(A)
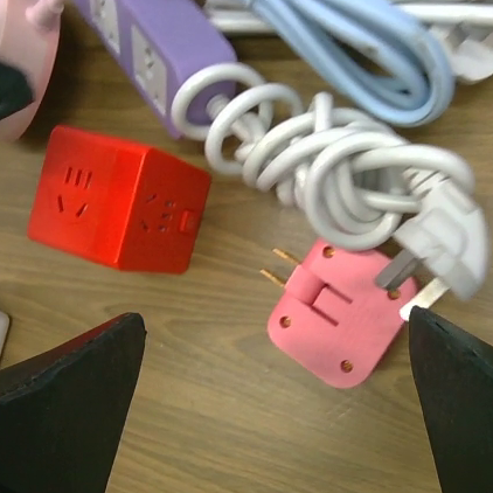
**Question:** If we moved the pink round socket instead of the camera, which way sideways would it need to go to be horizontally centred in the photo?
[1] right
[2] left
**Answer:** 1

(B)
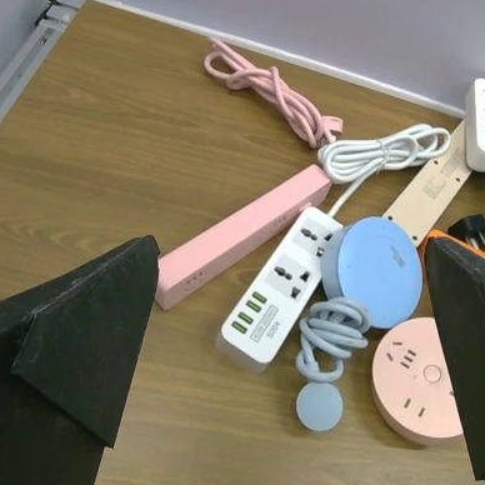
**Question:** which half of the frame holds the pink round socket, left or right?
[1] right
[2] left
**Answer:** 1

